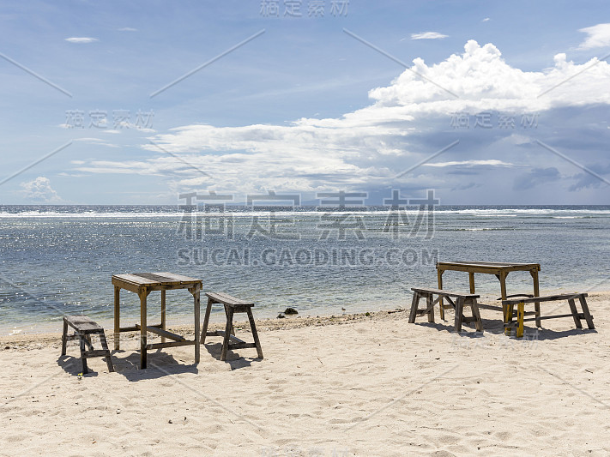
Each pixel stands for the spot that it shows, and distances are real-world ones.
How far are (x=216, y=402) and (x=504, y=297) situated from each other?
5.80m

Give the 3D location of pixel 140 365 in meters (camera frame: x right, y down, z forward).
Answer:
(-2.45, 2.04, 7.09)

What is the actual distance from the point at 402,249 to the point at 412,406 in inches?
1085

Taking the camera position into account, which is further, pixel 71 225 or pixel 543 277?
pixel 71 225

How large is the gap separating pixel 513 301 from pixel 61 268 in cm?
2009

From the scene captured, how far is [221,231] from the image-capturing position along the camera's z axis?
58.3 m

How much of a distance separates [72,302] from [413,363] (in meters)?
11.1

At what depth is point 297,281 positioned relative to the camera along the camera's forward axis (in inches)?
706

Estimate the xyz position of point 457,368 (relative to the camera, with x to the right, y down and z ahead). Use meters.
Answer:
(2.12, 1.95, 6.64)

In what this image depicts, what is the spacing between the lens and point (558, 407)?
5.20 m

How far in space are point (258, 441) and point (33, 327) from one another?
29.3 feet

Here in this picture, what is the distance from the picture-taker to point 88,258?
86.6 feet

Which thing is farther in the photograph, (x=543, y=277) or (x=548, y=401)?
(x=543, y=277)

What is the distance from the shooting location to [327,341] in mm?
8523

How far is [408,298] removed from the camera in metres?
14.5

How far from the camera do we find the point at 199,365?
7150 millimetres

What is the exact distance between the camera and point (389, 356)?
7422 millimetres

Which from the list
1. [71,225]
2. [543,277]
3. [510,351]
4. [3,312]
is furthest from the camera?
[71,225]

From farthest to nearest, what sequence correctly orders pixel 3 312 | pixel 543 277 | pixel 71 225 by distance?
pixel 71 225
pixel 543 277
pixel 3 312

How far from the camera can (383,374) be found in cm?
652

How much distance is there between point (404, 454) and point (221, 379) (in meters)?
3.08

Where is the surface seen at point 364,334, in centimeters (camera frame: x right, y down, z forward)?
(111, 200, 895)

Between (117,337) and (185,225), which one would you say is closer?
(117,337)
